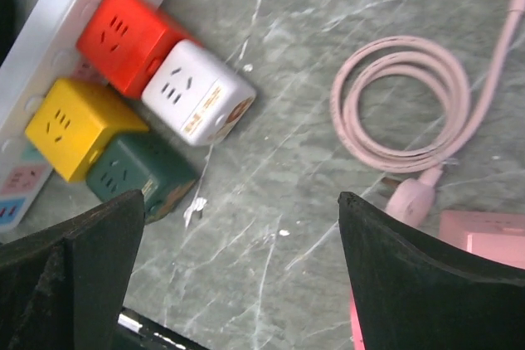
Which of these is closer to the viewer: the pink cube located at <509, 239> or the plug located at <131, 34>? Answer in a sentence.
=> Comparing the pink cube located at <509, 239> with the plug located at <131, 34>, the nearer to the camera is the pink cube.
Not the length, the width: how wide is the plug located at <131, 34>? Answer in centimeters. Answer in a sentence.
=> The real width of the plug located at <131, 34> is roughly 6.2 cm.
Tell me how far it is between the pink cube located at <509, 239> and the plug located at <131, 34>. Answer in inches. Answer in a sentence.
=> Taking depth into account, the pink cube located at <509, 239> and the plug located at <131, 34> are 11.0 in apart.
